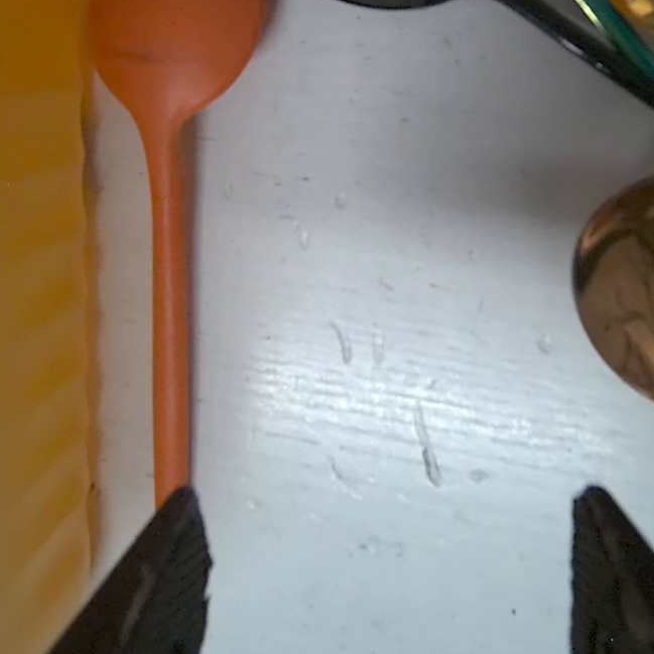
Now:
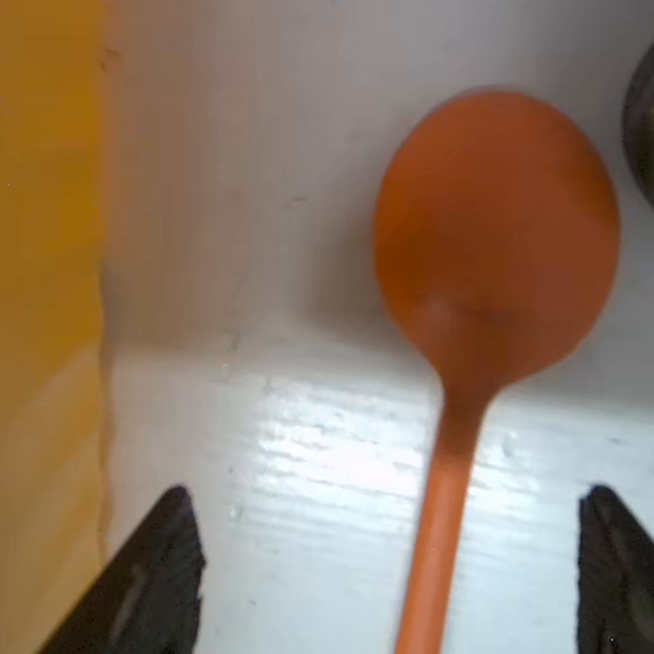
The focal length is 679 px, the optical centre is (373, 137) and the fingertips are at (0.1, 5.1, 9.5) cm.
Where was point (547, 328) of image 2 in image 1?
[205, 65]
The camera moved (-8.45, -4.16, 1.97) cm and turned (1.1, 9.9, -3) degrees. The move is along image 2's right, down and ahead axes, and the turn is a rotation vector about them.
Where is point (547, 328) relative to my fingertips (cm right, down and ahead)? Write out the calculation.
In image 1: (205, 65)
Lens distortion: small
With the camera's turn undone = (205, 65) rotated by (-1.1, -9.9, 3) degrees = (78, 62)
Shift in x = 78 - 547 = -469 px
Pixels from centre = 78 - 373 = -295 px
Depth = (focal length · move right - pixels from centre · move ahead) / shift = (679 · (-8.45) - (-295) · 1.97) / (-469) = (-5737.55 - (-581.15)) / (-469) = -5156.4 / (-469) = 11.0 cm
Right of the camera ≈ 2.8 cm
Down from the camera ≈ 2.9 cm
Offset = (right, down, depth) - fingertips = (2.8, 2.9, 11.0) - (0.1, 5.1, 9.5) = (2.7, -2.2, 1.5) cm
Between the fingers? no
